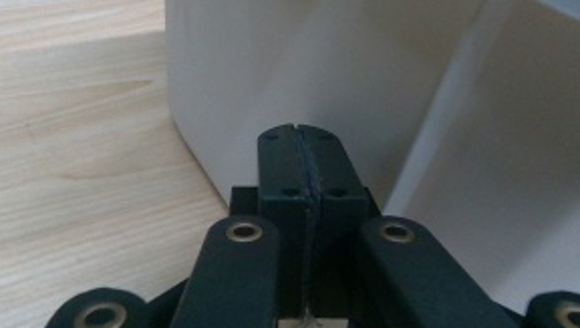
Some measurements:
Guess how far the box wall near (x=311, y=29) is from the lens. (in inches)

3.6 in

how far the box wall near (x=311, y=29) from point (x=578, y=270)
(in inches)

2.5 in

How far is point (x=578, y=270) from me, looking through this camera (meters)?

0.073 m

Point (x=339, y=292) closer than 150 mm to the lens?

Yes

